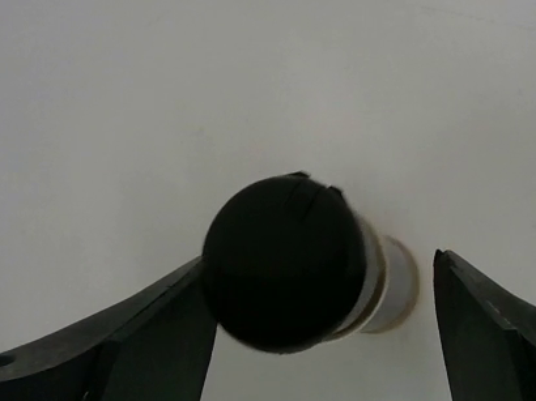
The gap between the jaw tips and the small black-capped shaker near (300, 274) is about 3.9 cm.
